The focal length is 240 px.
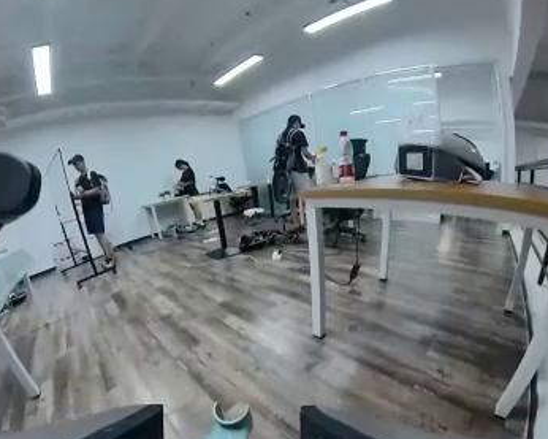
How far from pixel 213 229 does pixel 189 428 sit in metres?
4.525

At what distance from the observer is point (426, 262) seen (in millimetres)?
2125

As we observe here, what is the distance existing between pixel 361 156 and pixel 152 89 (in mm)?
4333

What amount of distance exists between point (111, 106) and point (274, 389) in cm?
532.5

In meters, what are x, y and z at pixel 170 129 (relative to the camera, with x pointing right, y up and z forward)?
(-2.251, 2.145, 5.201)

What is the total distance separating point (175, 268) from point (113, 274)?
3.219 feet

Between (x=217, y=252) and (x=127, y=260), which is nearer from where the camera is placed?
(x=217, y=252)

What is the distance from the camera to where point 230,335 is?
4.134 feet

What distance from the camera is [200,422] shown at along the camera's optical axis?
66.7 centimetres

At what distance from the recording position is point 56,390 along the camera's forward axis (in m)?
0.742

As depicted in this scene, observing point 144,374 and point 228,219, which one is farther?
point 228,219

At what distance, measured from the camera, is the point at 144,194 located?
482.9 cm

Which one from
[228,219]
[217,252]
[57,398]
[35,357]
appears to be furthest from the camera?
[228,219]

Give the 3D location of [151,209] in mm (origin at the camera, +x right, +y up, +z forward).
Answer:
(-2662, 312, 4919)

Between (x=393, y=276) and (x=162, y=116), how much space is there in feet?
17.901

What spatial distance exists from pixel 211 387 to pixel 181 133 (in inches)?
221.35

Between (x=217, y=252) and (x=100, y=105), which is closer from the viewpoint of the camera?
(x=217, y=252)

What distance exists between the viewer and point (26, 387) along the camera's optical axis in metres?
0.646

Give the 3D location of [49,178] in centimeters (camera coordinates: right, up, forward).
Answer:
(-341.0, 89.7, 289.1)

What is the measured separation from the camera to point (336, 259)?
2390 mm

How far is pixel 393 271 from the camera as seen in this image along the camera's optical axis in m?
1.963

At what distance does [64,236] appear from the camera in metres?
3.616

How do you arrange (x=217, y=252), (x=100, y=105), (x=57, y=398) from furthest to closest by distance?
1. (x=100, y=105)
2. (x=217, y=252)
3. (x=57, y=398)
